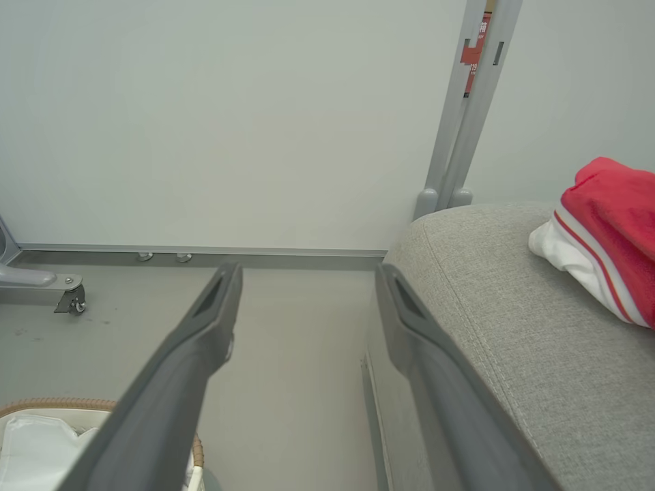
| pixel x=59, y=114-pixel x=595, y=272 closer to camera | Pixel x=595, y=272. |
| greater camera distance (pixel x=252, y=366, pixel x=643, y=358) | Pixel x=252, y=366. |
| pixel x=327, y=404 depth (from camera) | 555 mm. |
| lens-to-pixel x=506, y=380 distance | 246 mm. |
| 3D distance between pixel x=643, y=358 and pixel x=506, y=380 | 88 mm. |
